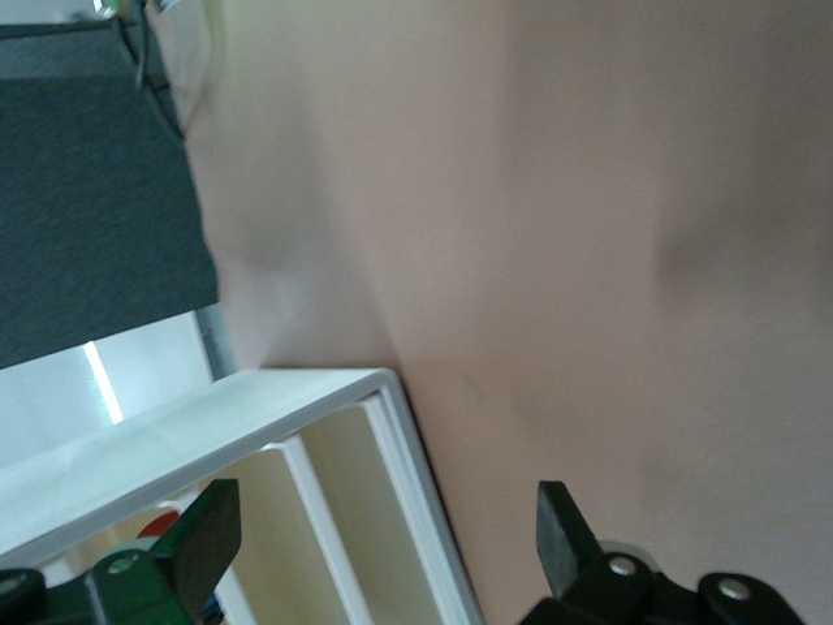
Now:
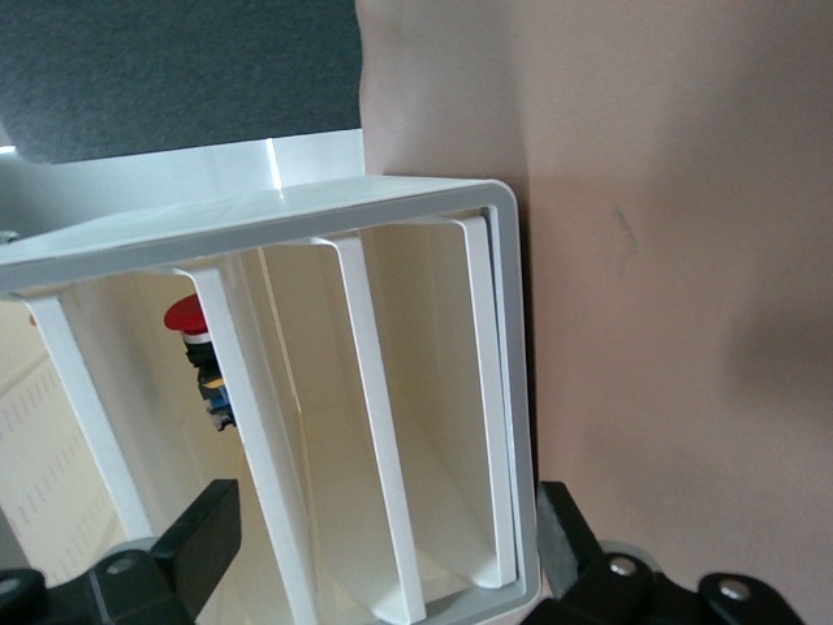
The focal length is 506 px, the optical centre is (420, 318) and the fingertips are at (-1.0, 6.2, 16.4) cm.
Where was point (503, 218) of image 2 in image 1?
[392, 392]
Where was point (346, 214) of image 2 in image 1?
[290, 420]
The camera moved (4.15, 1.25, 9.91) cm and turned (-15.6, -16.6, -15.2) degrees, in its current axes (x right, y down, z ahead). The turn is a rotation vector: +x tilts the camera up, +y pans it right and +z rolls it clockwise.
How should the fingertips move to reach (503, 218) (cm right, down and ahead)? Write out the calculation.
Match in image 1: (392, 392)
Lens distortion: small
Corrected for the turn = (392, 392) rotated by (15.6, 16.6, 15.2) degrees = (540, 264)
Shift in y = 264 - 218 = 46 px
Pixels from centre = 264 - 318 = -54 px
Depth = (focal length * move down - pixels from centre * move ahead) / shift = (506 * 1.25 - (-54) * 9.91) / 46 = (632.5 - (-535.14)) / 46 = 1167.64 / 46 = 25.4 cm
Right of the camera = (x - centre x) * depth / focal length = (503 - 420) * 25.4 / 506 = 4.2 cm
Down from the camera = (y - centre y) * depth / focal length = (218 - 318) * 25.4 / 506 = -5.0 cm
From the fingertips = (right, down, depth) - fingertips = (4.2, -5.0, 25.4) - (-1.0, 6.2, 16.4) = (5.2, -11.2, 9.0) cm
If I closed now, would that point be between the fingertips? no
